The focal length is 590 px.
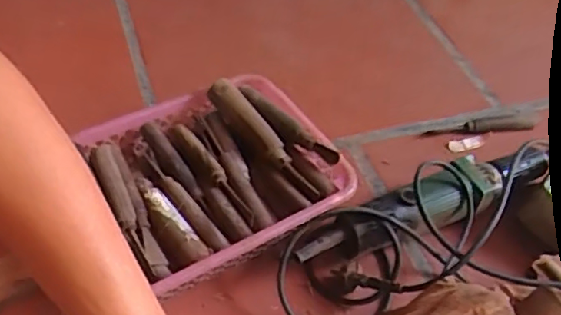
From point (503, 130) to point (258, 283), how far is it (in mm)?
446

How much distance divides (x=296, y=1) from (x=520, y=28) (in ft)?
1.381

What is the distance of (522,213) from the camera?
2.494 feet

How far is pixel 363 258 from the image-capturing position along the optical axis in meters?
0.708

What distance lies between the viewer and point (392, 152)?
0.848 metres

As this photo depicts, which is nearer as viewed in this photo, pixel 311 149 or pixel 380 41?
pixel 311 149

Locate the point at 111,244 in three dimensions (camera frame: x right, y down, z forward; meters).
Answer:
(-0.094, 0.049, 0.332)

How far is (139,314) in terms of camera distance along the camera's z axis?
0.339 metres

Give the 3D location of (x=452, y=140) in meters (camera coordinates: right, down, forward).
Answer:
(0.249, -0.024, 0.860)

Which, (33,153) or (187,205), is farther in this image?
(187,205)

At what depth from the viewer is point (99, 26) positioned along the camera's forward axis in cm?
102.9

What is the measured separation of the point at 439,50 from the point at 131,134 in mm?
558

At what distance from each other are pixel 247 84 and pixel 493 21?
557 mm

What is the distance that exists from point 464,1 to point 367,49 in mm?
258

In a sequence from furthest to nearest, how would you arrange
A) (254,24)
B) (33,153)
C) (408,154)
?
(254,24) > (408,154) > (33,153)

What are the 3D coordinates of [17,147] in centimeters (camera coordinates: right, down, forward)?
(-13.0, -0.5, 29.3)

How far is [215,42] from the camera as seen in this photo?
1.009 metres

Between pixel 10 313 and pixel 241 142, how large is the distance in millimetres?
318

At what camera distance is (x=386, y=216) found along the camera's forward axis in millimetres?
662

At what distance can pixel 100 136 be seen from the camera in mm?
709

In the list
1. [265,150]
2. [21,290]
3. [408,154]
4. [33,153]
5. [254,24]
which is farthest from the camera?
[254,24]

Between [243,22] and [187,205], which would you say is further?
[243,22]

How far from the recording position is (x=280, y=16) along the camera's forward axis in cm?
99.9
